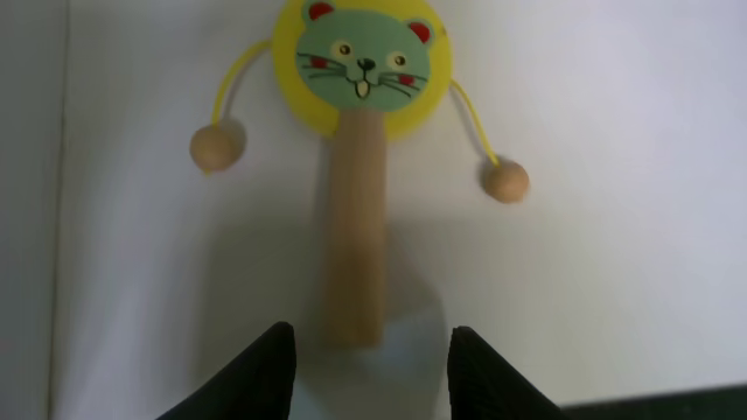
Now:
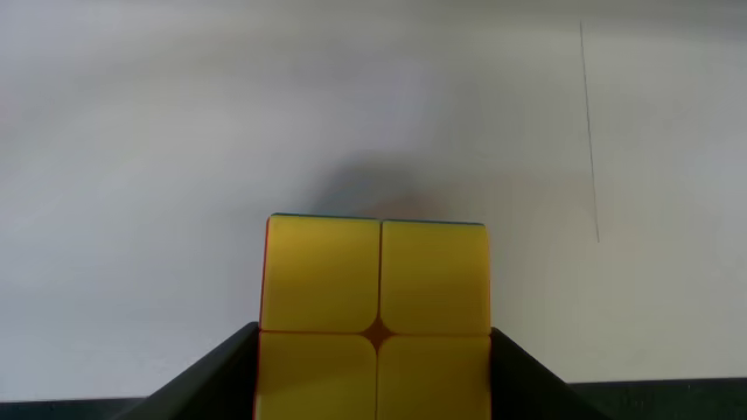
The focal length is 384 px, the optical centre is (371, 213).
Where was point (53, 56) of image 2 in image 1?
[595, 17]
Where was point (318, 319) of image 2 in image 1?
out of view
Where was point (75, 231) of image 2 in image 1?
[655, 194]
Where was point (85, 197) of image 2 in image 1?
[655, 160]
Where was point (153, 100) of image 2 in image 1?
[688, 59]
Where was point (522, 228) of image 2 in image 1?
out of view
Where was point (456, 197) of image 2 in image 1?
out of view
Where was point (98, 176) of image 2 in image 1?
[661, 138]
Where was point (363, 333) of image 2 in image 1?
out of view
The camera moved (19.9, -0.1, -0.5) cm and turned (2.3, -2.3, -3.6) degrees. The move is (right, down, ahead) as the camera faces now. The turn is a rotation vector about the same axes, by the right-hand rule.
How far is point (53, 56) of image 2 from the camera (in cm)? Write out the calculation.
In image 1: (595, 17)
Lens distortion: small
Without the rotation = (595, 17) rotated by (-2.3, 2.3, 3.6) degrees = (623, 46)
Parallax in x = 623 − 53 = 570 px
Pixels from centre = 623 − 371 = 252 px
Depth = (focal length × move right − pixels from centre × move ahead) ÷ parallax = (384 × 19.9 − 252 × (-0.5)) ÷ 570 = (7641.6 − (-126)) ÷ 570 = 7767.6 ÷ 570 = 13.6 cm
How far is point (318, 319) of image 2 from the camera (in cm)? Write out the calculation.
In image 1: out of view, so can't triangulate
Depth ≈ 8.7 cm
